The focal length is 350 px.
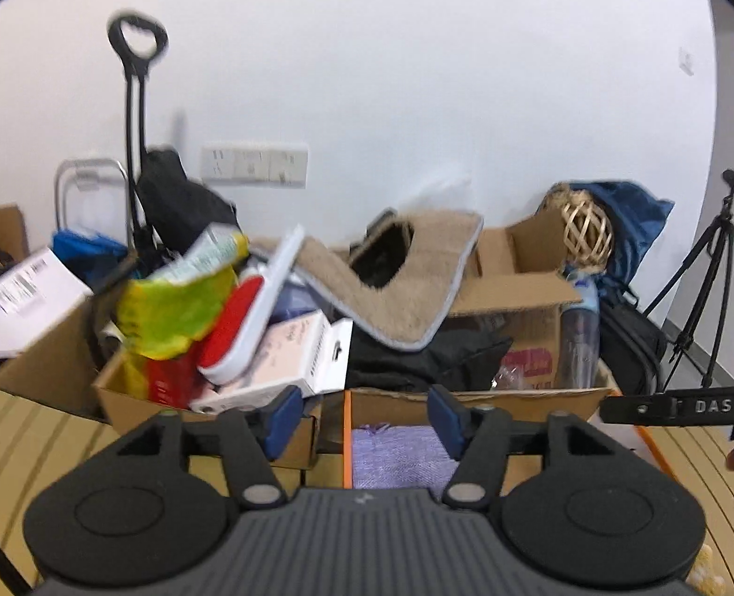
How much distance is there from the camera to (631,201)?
654 millimetres

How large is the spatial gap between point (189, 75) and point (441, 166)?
0.656 metres

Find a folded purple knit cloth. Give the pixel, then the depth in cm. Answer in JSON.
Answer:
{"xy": [396, 456], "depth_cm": 29.4}

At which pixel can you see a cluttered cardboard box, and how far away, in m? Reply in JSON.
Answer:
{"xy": [134, 402], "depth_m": 0.258}

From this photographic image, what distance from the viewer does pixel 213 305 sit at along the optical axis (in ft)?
1.085

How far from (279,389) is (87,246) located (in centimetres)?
78.9

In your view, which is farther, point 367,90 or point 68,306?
point 367,90

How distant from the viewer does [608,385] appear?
431 mm

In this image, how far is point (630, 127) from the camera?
0.720 metres

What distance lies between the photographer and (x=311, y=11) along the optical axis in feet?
1.940

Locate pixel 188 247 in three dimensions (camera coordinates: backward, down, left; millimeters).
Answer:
(-570, -93, 322)

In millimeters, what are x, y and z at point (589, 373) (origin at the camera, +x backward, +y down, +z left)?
(-461, 117, -351)

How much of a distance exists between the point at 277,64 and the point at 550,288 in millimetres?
720

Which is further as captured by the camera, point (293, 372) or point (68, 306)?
point (68, 306)

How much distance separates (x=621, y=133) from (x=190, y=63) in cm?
116.5

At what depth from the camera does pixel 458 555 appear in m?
0.042

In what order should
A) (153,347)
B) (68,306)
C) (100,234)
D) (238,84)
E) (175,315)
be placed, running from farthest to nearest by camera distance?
(100,234)
(238,84)
(68,306)
(175,315)
(153,347)

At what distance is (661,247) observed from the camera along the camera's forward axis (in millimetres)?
894

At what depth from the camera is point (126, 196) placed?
28.39 inches

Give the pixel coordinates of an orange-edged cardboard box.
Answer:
(480, 397)

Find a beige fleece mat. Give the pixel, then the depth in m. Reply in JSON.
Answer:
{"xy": [405, 285], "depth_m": 0.458}

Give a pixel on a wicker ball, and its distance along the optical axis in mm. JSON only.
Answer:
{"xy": [586, 231], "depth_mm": 682}
